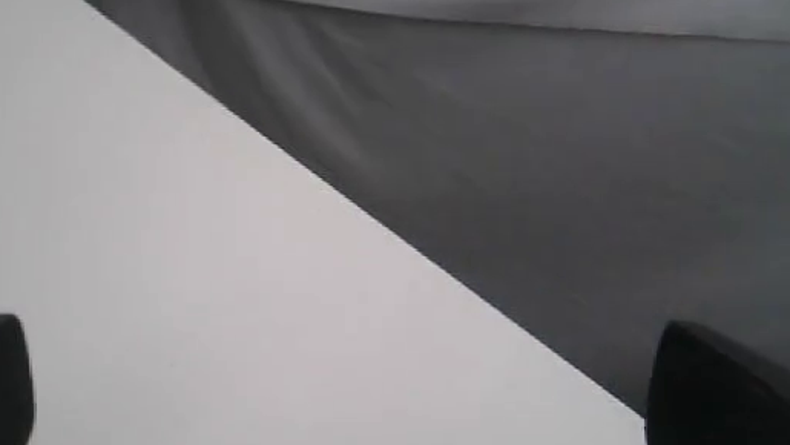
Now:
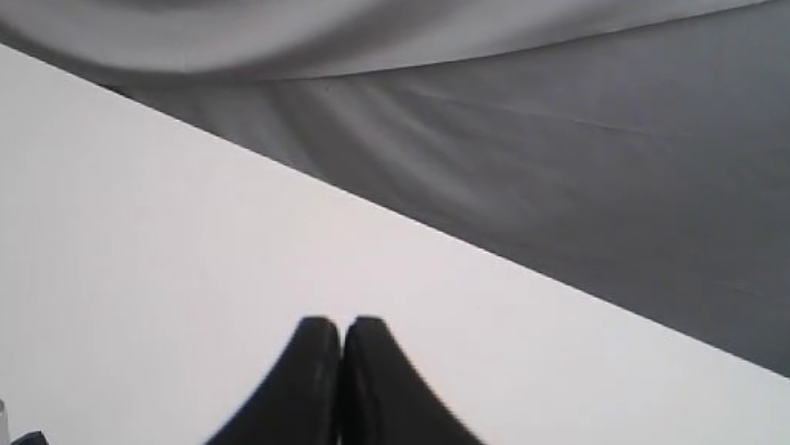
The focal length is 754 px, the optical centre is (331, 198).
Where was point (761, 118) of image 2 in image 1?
[644, 146]
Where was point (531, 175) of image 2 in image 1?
[421, 147]
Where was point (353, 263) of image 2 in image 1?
[227, 189]
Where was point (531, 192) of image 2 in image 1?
[416, 164]
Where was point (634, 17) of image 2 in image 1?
[558, 17]
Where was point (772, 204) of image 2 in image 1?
[630, 228]
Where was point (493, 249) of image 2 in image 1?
[366, 210]
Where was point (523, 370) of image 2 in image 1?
[373, 335]
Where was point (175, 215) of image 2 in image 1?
[42, 92]
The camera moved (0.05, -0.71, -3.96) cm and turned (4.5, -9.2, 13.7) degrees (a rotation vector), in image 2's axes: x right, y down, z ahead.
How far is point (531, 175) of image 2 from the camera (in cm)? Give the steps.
Match in image 1: (421, 147)
Lens distortion: small
Corrected for the turn = (421, 147) rotated by (-4.5, 9.2, -13.7) degrees = (538, 170)
Disparity in x = 538 - 531 = 7 px, too small to triangulate
Depth ≈ 126.7 cm
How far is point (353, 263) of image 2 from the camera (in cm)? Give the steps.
Match in image 1: (227, 189)
Lens distortion: small
Corrected for the turn = (227, 189) rotated by (-4.5, 9.2, -13.7) degrees = (355, 258)
Disparity in y = 258 - 263 = -5 px, too small to triangulate
Depth ≈ 68.1 cm
